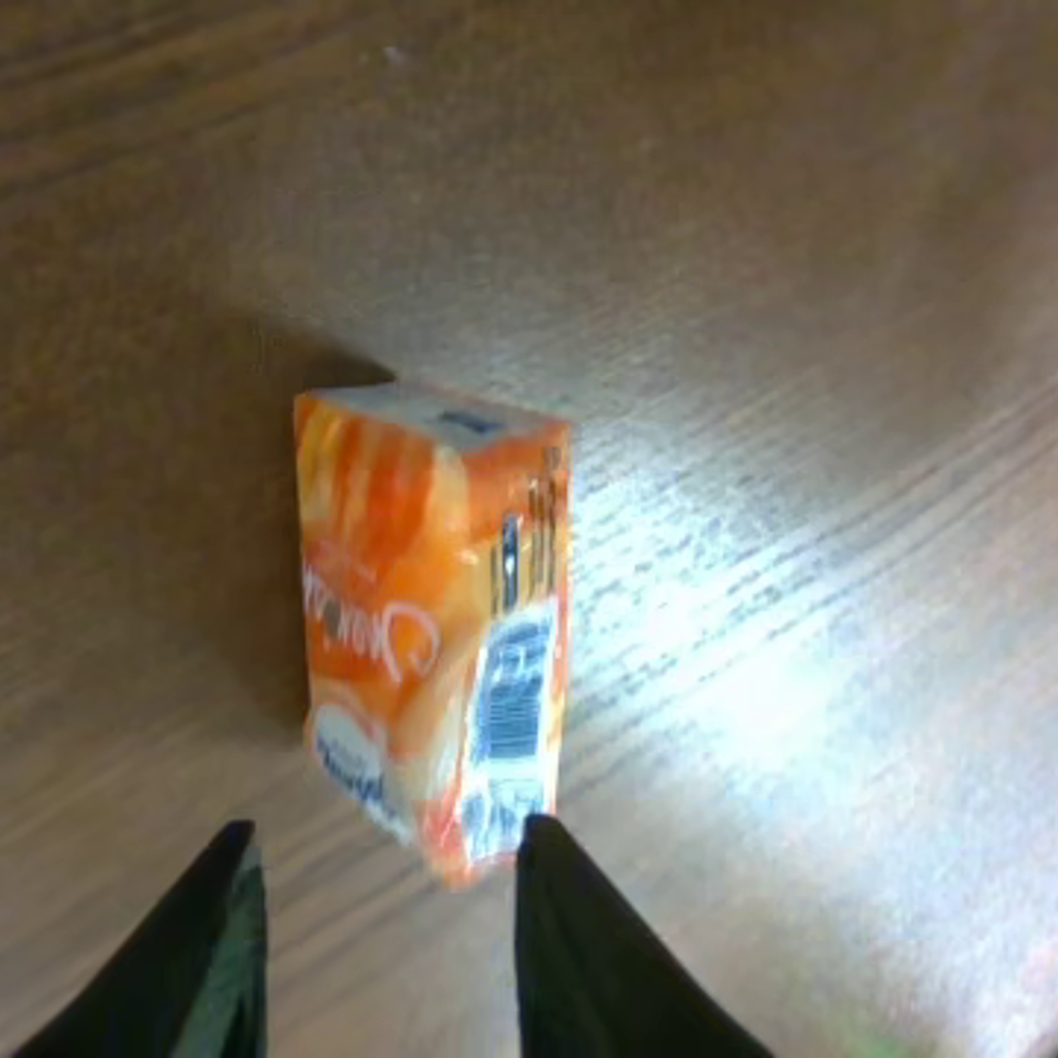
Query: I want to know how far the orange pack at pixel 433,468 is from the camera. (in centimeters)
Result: I'd estimate 13.6 centimeters.
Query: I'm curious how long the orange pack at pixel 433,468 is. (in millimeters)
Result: Around 77 millimeters long.
